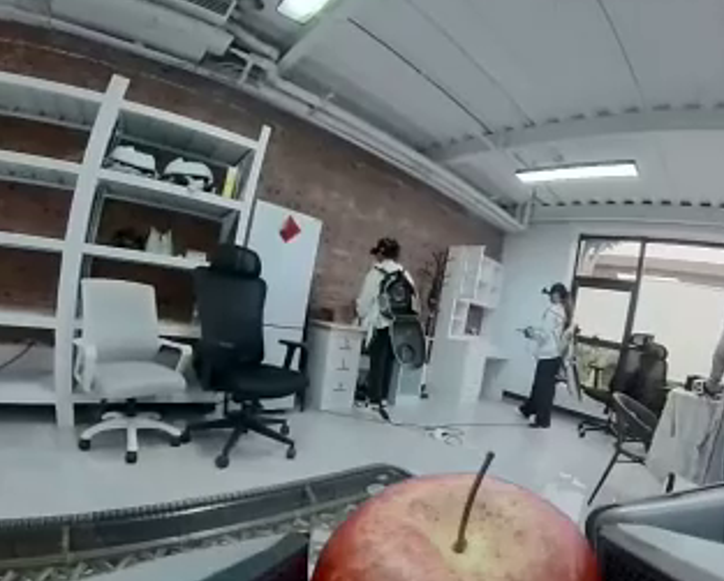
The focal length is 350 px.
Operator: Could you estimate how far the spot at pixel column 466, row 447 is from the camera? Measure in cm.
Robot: Approx. 243.5 centimetres
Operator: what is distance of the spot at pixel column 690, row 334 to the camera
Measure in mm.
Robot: Approx. 3093 millimetres
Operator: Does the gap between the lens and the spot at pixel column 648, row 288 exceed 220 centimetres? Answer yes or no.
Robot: Yes
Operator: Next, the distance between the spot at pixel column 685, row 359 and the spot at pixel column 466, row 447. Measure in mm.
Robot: Approx. 3268 millimetres
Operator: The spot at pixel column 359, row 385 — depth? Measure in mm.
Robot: Approx. 3427 millimetres
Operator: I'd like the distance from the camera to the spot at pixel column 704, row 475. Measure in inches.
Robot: Approx. 35.9 inches
